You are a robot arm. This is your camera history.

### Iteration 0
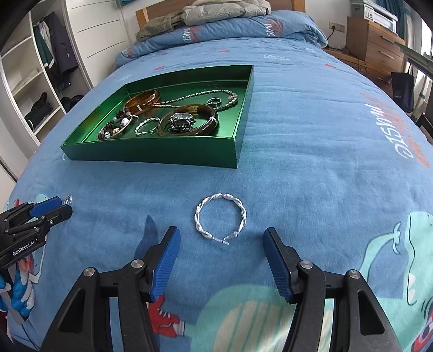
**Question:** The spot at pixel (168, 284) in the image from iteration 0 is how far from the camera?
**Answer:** 10.1 centimeters.


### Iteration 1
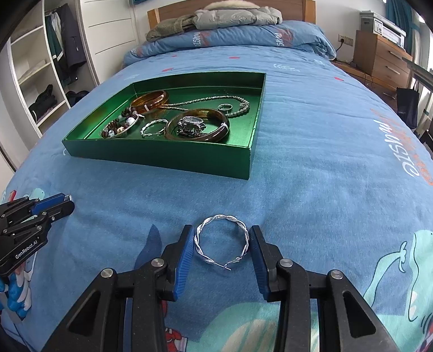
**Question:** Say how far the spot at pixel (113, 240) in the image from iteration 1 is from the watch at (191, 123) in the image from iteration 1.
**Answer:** 13.7 centimeters.

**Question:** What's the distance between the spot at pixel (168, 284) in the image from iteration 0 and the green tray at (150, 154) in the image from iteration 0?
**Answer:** 12.2 centimeters.

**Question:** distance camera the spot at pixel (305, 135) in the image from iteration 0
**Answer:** 17.2 centimeters.

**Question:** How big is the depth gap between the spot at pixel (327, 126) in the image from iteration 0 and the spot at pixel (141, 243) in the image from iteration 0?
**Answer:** 5.6 centimeters.

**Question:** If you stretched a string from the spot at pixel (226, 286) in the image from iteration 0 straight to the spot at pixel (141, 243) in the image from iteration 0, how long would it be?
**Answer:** 7.5 centimeters.

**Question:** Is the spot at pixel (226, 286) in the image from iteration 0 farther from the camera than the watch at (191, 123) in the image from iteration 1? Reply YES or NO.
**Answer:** NO.

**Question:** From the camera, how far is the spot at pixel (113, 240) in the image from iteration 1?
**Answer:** 12.0 centimeters.

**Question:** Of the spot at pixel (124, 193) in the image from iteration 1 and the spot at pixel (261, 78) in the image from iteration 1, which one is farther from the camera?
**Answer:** The spot at pixel (261, 78) in the image from iteration 1.

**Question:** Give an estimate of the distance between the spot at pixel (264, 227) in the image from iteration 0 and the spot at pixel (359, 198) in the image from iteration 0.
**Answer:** 9.3 centimeters.

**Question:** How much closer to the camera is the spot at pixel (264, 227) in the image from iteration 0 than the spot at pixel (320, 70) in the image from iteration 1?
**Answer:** 33.4 centimeters.

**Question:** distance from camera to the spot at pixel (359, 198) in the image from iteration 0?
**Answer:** 11.4 centimeters.

